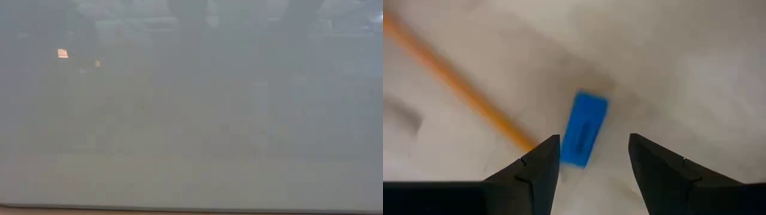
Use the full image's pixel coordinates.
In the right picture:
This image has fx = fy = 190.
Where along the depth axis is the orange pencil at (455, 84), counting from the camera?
134 millimeters
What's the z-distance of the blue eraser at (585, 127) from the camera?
132 millimeters
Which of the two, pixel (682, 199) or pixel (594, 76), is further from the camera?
pixel (594, 76)
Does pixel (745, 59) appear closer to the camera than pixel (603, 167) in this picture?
yes
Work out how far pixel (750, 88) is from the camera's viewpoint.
115 millimeters
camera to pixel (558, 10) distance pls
112 millimeters
